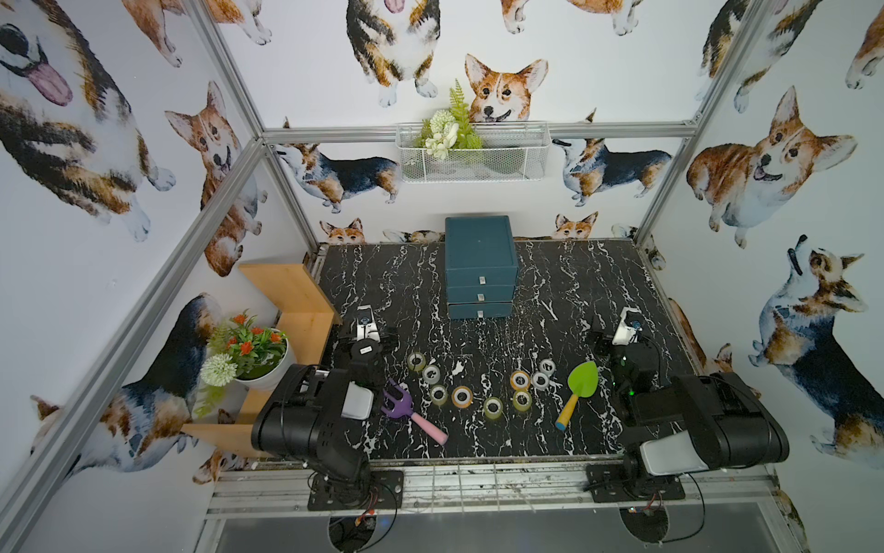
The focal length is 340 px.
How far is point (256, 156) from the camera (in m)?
0.915
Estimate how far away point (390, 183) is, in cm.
108.6
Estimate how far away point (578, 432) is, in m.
0.833
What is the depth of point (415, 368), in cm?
93.0
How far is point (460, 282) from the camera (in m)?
0.901
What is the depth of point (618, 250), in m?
1.222
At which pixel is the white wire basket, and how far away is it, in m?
(509, 152), 0.862 m
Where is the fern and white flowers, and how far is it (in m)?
(444, 131), 0.807 m
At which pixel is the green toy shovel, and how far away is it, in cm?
(583, 380), 91.6 cm
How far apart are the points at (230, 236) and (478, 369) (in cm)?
69.8
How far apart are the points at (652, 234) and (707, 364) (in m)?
0.475
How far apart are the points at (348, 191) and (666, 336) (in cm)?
106.4
